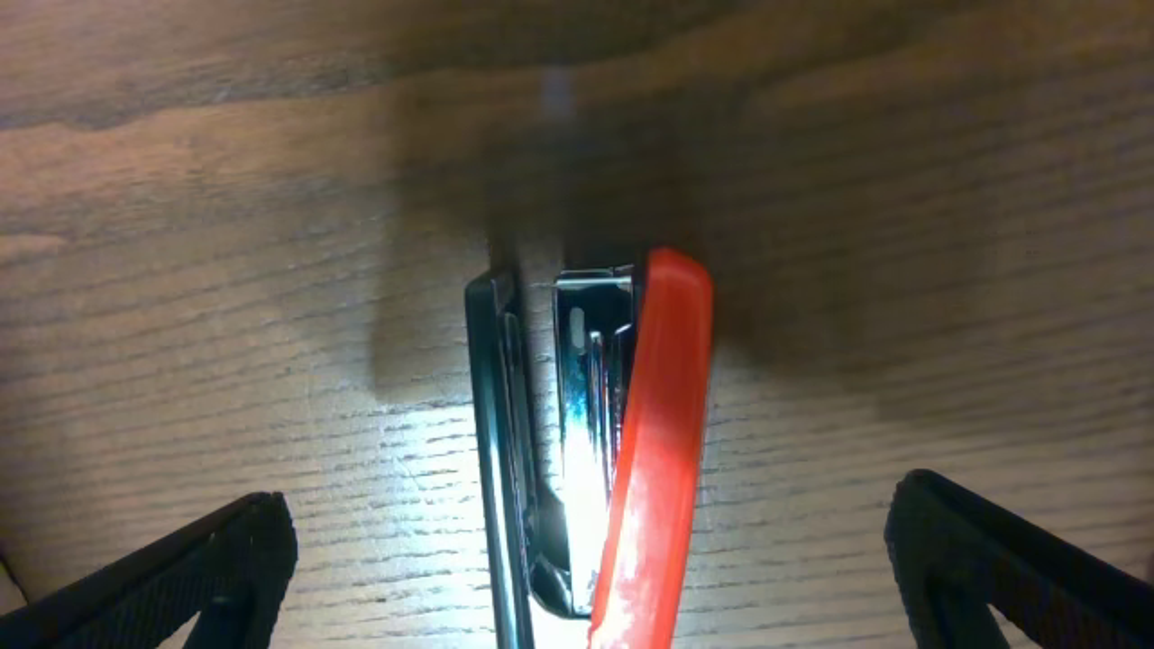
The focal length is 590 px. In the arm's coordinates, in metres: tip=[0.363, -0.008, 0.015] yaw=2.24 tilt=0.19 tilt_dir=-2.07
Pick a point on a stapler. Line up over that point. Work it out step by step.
Stapler: pixel (586, 541)
Where the gripper would land: (576, 494)
Gap right in the picture ≈ 0.002 m
Gap up in the picture ≈ -0.010 m
Picture right, in the arm's axes = (cos(yaw), sin(yaw)) = (cos(2.24), sin(2.24)) = (-0.620, 0.784)
Picture up, in the arm's axes = (-sin(yaw), cos(yaw)) = (-0.784, -0.620)
Move = gap right * picture right + gap up * picture up = 0.002 * (-0.620, 0.784) + (-0.010) * (-0.784, -0.620) = (0.007, 0.008) m
New position = tip + move = (0.363, -0.008) + (0.007, 0.008) = (0.370, 0.000) m
Length of the move = sqrt(0.007^2 + 0.008^2) = 0.011 m
Lined up before the move (within 0.02 m)? 0.011 < 0.02, so yes
